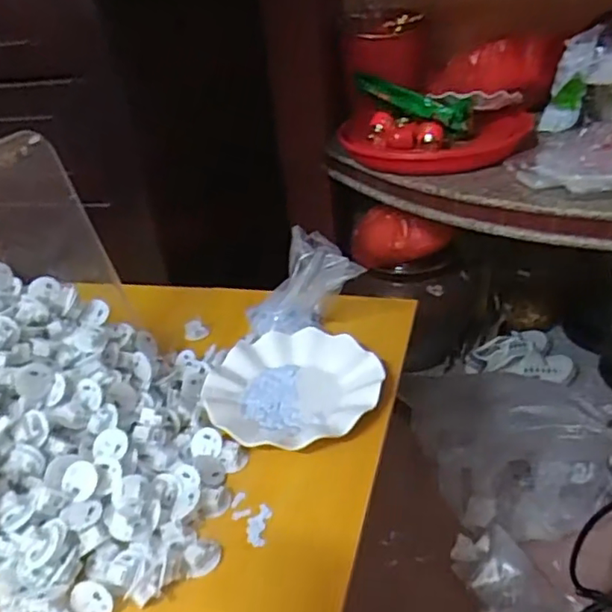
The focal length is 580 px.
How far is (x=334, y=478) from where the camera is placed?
0.54 m

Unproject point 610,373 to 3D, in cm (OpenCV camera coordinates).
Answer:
(64.2, 14.2, 122.7)

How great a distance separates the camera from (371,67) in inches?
50.38

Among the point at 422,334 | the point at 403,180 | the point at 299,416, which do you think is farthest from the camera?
the point at 422,334

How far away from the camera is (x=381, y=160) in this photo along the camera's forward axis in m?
1.04

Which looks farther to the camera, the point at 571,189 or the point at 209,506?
the point at 571,189

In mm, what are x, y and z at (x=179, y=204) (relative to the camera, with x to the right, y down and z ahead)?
(-313, -251, 1445)

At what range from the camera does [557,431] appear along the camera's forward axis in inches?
33.89

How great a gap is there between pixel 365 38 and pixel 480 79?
9.64 inches

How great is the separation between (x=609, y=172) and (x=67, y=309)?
2.508 feet

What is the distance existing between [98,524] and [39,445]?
9.1 cm

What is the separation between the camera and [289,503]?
51.9 cm

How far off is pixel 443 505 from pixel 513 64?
0.89m

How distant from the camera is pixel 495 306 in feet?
4.72

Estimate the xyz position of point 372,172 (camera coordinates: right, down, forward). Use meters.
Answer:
(0.124, -0.251, 1.093)

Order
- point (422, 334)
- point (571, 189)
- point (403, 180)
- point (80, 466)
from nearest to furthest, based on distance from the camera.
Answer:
point (80, 466) → point (571, 189) → point (403, 180) → point (422, 334)

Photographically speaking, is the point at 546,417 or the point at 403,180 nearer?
the point at 546,417

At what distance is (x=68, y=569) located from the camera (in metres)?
0.46

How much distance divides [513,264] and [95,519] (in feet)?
3.60

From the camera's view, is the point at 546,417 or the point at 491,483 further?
the point at 491,483

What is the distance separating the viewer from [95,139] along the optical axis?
118.0 cm

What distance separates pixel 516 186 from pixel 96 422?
72.4cm

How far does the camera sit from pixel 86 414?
561mm
